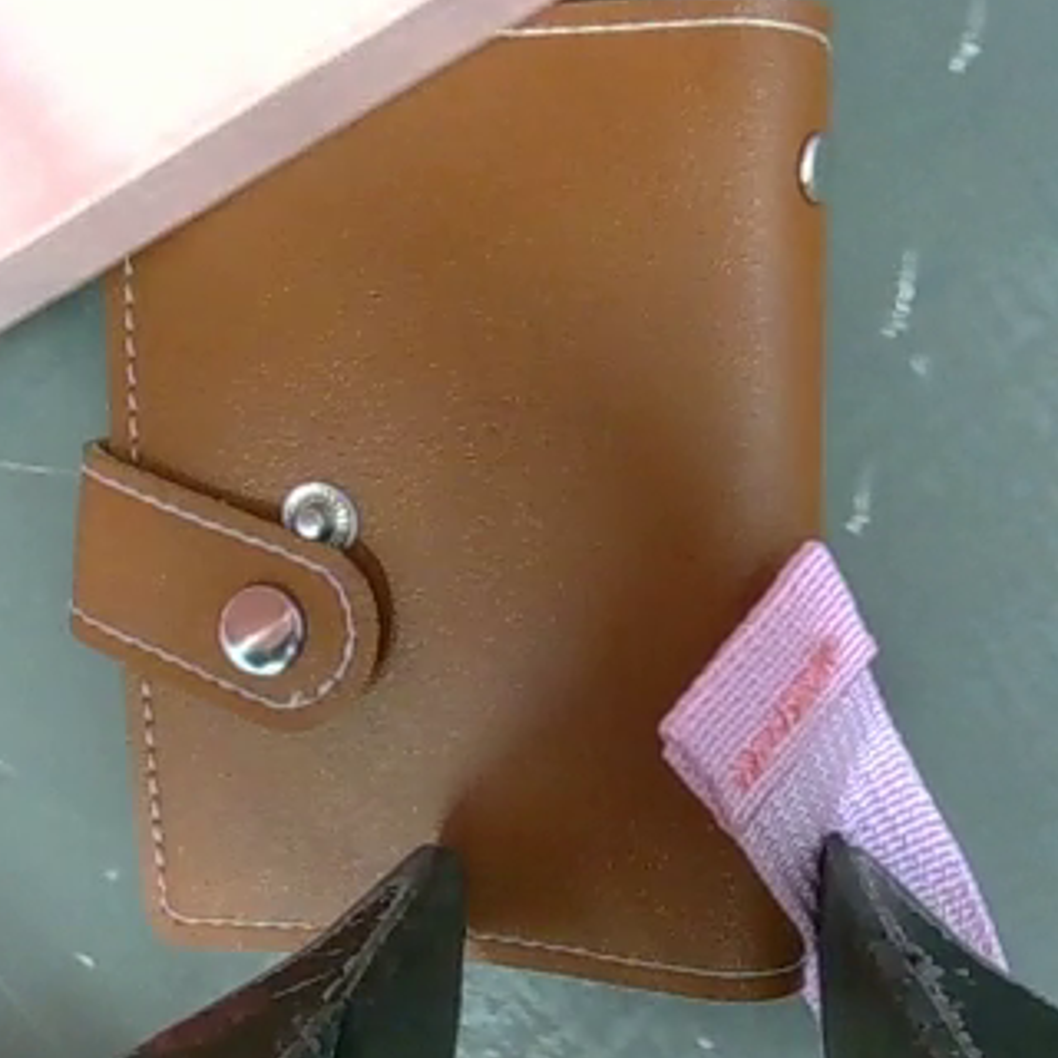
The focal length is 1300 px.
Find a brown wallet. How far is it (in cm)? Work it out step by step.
Position in the image: (457, 464)
Endpoints: (86, 468), (819, 500)
Size in pixels = √((819 - 86)² + (500 - 468)²) = 734 px
Physical size ≈ 8.4 cm
Distance = focal length · physical size / size in pixels = 1300 · 8.4 / 734 = 14.9 cm
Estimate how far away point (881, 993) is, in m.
0.106
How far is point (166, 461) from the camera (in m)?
0.147
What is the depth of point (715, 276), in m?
0.131
